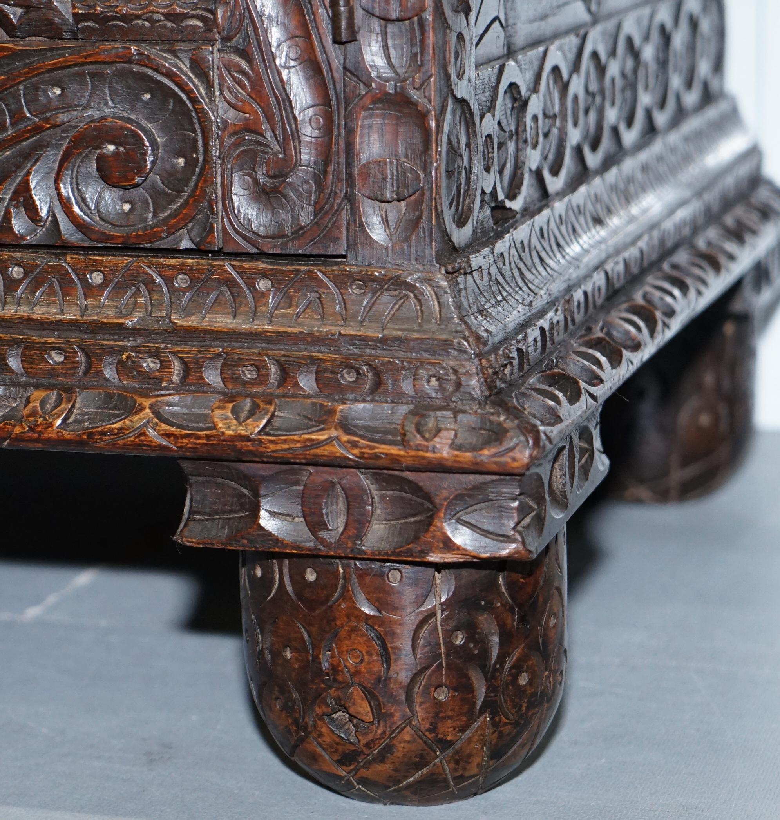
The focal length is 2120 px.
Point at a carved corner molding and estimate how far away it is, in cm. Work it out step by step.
Position in the image: (390, 506)
Opposite edges: (183, 519), (586, 496)
Span in pixels = √((586 − 183)² + (519 − 496)²) = 404 px
True span ≈ 12.3 cm
Distance from the camera = focal length × true span / span in pixels = 2120 × 12.3 / 404 = 64.5 cm
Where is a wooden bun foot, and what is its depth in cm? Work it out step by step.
Position in the image: (406, 667)
Opposite edges: (246, 660), (563, 675)
Span in pixels = √((563 − 246)² + (675 − 660)²) = 317 px
True span ≈ 10.2 cm
Distance from the camera = focal length × true span / span in pixels = 2120 × 10.2 / 317 = 68.2 cm
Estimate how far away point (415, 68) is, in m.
0.627
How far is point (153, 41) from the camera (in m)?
0.649
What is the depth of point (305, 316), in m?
0.645
